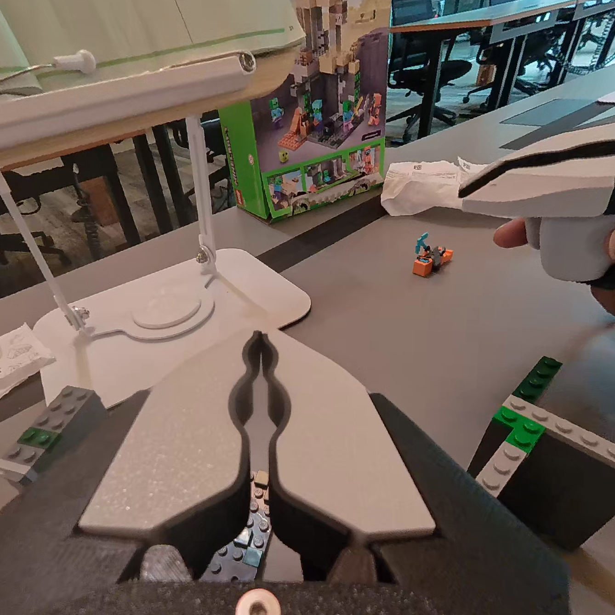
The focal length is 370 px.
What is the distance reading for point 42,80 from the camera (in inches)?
7.92

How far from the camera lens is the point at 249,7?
0.286m

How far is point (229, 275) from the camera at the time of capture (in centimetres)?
37.9

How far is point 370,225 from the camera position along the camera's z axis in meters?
0.467

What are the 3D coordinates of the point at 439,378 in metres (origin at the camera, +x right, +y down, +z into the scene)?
(0.086, 0.051, 0.258)

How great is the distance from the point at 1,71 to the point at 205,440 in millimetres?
217

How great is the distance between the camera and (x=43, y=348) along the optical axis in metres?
0.284

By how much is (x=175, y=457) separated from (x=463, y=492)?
5.7 cm

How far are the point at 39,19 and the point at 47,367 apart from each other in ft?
0.725

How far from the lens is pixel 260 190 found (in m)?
0.471

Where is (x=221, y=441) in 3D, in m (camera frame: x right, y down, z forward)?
(-0.019, 0.030, 0.075)

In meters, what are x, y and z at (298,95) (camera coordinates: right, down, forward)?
(-0.016, -0.227, 0.452)

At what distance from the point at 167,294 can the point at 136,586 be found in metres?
0.320

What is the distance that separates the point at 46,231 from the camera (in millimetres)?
2337

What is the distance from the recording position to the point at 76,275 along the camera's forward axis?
1.339 feet

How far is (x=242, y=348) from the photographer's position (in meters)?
0.110
